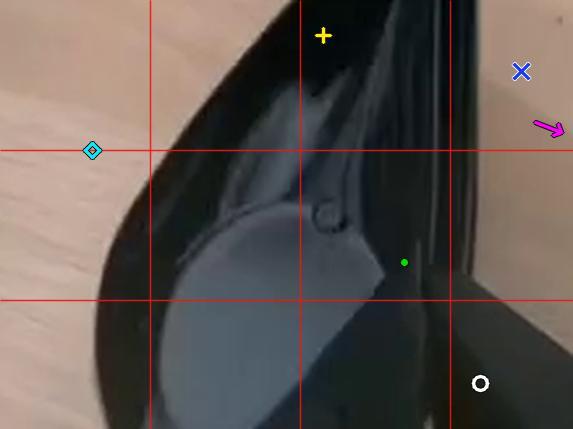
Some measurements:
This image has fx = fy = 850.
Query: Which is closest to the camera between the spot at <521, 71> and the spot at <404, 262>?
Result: the spot at <404, 262>
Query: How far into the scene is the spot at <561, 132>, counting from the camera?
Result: approximately 13.6 centimetres
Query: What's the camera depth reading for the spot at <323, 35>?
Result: approximately 12.5 centimetres
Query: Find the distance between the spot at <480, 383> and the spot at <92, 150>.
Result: approximately 10.5 centimetres
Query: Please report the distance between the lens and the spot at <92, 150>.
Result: approximately 16.4 centimetres
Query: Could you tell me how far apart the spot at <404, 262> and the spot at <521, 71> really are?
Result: approximately 4.3 centimetres
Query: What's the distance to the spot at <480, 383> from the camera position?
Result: approximately 7.8 centimetres
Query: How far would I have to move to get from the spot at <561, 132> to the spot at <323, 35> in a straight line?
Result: approximately 4.3 centimetres
